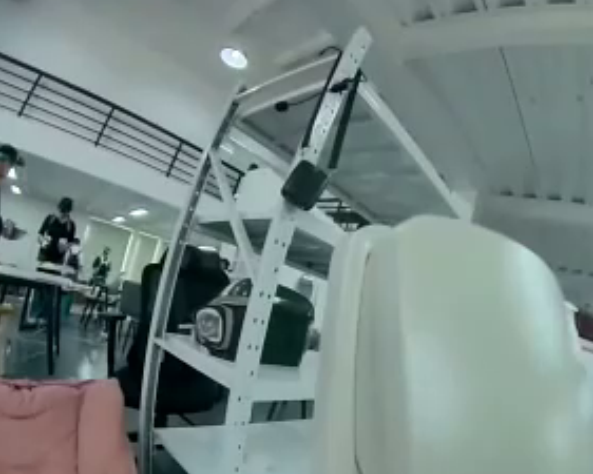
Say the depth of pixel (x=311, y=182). 0.78 m from the camera.
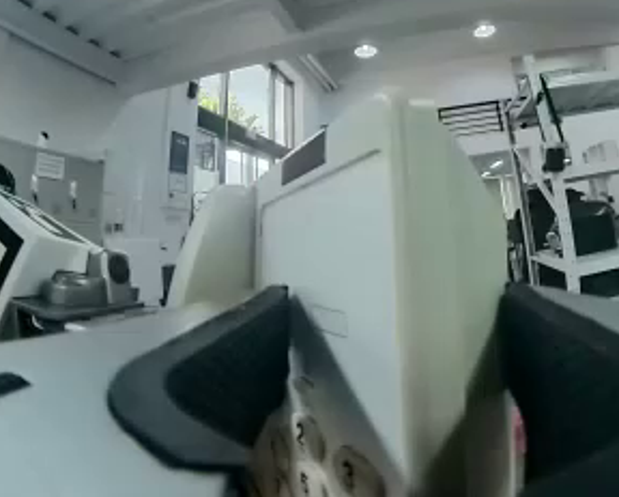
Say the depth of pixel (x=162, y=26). 2.04 m from the camera.
